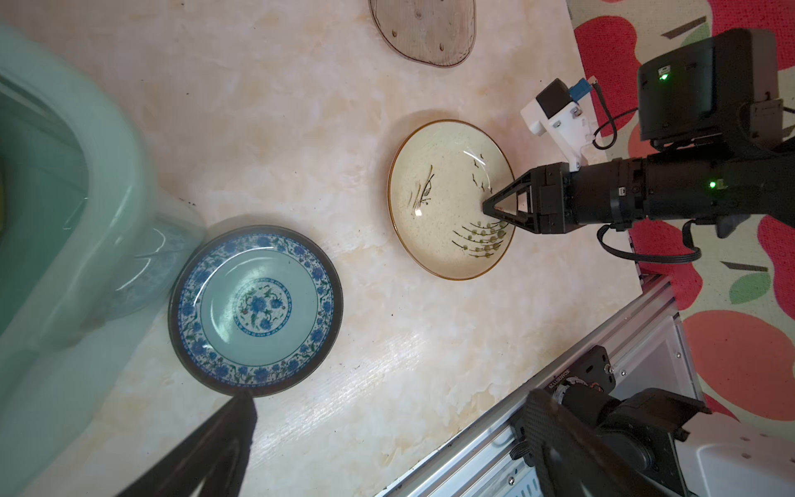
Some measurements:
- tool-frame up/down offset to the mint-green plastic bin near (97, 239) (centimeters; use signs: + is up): 4.8
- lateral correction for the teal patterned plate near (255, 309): left
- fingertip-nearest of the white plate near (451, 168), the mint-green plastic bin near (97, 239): mint-green plastic bin
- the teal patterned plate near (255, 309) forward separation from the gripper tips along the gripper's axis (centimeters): 15.9
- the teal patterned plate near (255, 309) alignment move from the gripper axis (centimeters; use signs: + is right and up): [-13.2, -9.0]
